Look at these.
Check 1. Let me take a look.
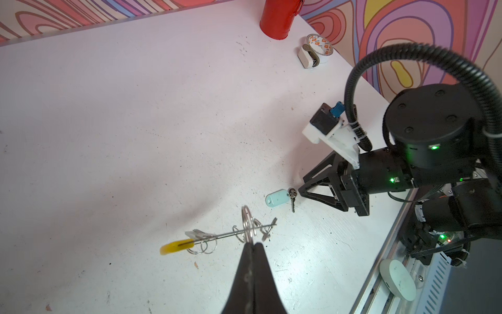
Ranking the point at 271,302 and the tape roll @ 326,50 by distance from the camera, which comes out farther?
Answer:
tape roll @ 326,50
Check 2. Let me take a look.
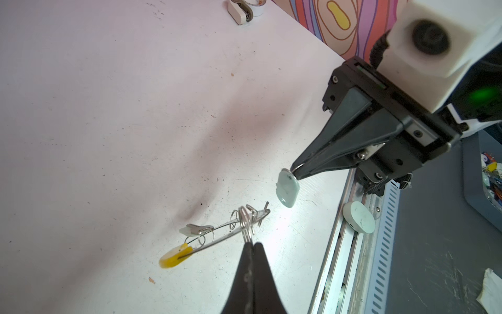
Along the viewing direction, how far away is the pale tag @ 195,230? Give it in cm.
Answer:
24.9
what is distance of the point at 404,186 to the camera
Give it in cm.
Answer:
41.6
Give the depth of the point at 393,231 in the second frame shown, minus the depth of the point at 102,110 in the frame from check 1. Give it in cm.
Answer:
4.8
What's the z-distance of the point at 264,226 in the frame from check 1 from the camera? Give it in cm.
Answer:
29.9
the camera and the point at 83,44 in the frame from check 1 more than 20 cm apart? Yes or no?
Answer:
yes
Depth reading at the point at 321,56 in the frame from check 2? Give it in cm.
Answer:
50.1
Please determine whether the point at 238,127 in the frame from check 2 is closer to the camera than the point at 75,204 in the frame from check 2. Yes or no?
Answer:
no
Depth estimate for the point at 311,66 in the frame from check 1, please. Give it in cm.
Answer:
51.3
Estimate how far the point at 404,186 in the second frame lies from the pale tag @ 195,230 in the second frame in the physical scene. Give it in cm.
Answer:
47.2
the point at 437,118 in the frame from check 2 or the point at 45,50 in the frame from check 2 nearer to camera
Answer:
point at 437,118 in the frame from check 2
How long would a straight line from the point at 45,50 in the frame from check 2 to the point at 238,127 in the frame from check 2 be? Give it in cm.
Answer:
32.8
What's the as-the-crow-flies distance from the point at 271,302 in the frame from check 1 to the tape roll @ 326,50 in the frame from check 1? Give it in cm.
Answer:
64.4
